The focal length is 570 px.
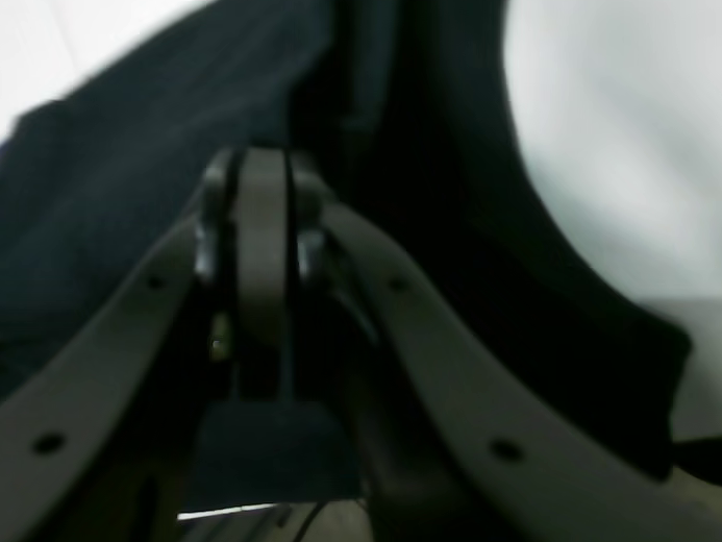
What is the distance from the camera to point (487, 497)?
57 millimetres

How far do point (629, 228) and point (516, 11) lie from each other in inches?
3.39

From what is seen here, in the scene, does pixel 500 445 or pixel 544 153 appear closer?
pixel 500 445

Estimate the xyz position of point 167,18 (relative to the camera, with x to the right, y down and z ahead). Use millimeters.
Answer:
(-82, -107, 228)

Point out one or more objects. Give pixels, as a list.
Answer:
- cloth (105,181)

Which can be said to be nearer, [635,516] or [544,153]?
[635,516]

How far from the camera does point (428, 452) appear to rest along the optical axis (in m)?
0.067

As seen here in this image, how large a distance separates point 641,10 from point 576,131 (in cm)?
4.3

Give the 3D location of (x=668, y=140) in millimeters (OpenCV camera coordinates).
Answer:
(102, -45, 208)

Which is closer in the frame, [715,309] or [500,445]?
[500,445]

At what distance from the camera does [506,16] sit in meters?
0.209

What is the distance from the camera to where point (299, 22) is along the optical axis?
8.09 inches

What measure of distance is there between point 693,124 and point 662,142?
1.0cm

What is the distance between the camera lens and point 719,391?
217 mm

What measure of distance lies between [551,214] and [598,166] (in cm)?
2.5

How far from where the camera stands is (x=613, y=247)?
0.213 m

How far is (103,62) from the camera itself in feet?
0.777

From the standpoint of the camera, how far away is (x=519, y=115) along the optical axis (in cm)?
21.4
